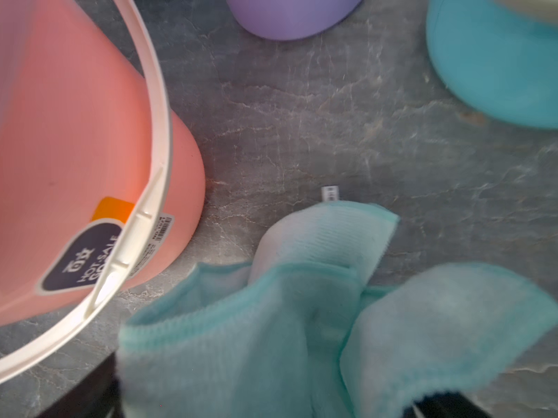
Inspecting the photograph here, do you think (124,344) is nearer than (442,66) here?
Yes

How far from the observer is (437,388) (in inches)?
2.71

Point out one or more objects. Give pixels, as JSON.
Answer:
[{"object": "cloth", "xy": [250, 326]}]

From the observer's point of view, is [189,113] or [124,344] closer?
[124,344]

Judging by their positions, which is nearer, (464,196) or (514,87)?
(514,87)

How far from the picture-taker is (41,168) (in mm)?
74

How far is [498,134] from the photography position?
0.641 ft

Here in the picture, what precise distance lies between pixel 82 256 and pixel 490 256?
0.26 m

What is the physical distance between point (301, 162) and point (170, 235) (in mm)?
127

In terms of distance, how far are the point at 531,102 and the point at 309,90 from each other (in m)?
0.15

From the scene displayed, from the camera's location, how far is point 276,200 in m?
0.21

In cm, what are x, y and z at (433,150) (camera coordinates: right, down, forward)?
(12.5, -4.5, 20.1)

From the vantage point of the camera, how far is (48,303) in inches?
4.28

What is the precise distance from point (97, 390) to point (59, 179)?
0.223ft

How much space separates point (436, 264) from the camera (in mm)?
189

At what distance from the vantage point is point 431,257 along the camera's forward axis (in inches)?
7.48

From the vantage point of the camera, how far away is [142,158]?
0.386 ft

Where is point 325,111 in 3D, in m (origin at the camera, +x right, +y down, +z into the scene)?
(0.042, -0.085, 0.221)
